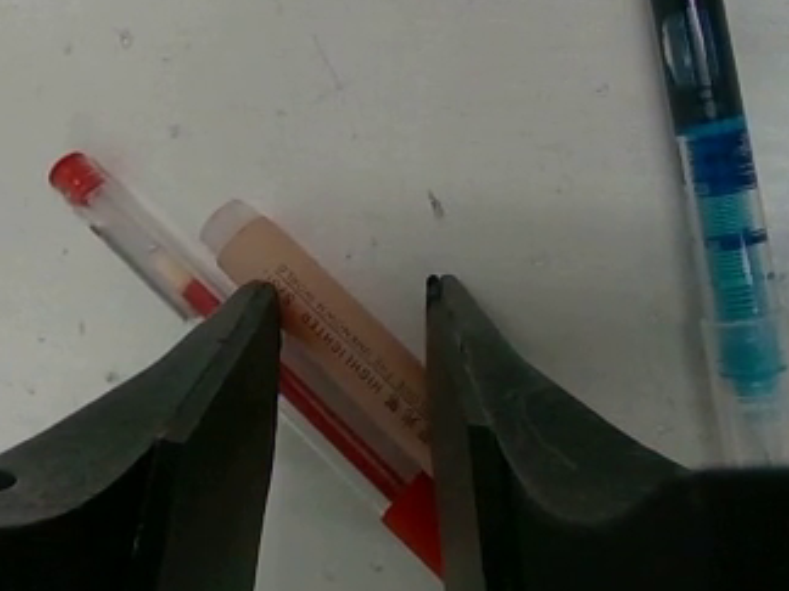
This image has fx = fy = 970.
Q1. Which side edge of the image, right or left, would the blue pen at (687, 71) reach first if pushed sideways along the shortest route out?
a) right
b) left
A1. a)

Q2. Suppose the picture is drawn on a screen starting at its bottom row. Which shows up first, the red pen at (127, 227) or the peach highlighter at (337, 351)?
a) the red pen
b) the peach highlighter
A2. b)

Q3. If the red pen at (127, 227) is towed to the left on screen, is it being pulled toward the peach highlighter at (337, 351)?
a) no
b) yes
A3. a)

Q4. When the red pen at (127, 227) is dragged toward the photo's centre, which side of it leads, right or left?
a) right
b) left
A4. a)

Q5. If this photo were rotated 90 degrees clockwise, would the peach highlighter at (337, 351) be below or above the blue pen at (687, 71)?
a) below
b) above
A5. b)

